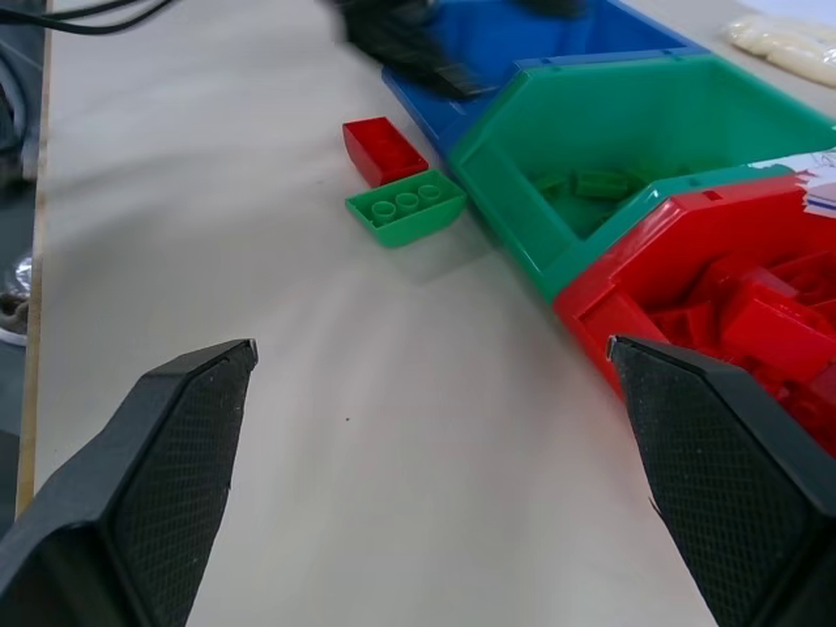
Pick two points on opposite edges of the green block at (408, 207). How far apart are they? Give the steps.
Actual span ≈ 3.4 cm
Opposite edges: (398, 180), (419, 236)
Apparent span = √((419 − 398)² + (236 − 180)²) = 60 px
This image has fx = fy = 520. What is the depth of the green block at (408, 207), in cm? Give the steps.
Depth = focal length × actual span ÷ apparent span = 520 × 3.4 ÷ 60 = 29.5 cm
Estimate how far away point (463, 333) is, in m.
0.245
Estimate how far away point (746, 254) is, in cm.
22.9
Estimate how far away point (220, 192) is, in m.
0.309
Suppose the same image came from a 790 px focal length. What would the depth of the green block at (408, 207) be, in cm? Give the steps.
Depth = focal length × actual span ÷ apparent span = 790 × 3.4 ÷ 60 = 44.8 cm
